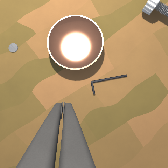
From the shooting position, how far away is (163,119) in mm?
401

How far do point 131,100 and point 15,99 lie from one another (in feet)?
0.824

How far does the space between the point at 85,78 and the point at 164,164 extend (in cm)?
24.0

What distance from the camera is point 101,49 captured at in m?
0.383

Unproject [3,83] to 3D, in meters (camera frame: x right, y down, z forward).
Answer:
(-0.178, -0.001, 0.405)

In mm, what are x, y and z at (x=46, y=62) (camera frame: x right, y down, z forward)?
(-83, -48, 411)

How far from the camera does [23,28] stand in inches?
16.47

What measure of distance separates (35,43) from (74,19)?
0.332 ft

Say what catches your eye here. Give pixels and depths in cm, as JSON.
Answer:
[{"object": "bowl", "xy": [75, 42], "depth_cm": 41.2}, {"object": "coin", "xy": [13, 47], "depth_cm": 41.1}, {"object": "hex key", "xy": [104, 79], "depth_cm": 40.4}, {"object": "bolt", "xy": [159, 6], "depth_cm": 39.6}]

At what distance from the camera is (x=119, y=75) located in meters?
0.410

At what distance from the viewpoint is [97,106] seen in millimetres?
402

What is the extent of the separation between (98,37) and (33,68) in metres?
0.157

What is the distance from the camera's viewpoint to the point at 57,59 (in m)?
0.393

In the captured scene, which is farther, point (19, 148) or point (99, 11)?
point (99, 11)

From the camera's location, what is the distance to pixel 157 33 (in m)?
0.420

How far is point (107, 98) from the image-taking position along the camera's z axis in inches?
15.92
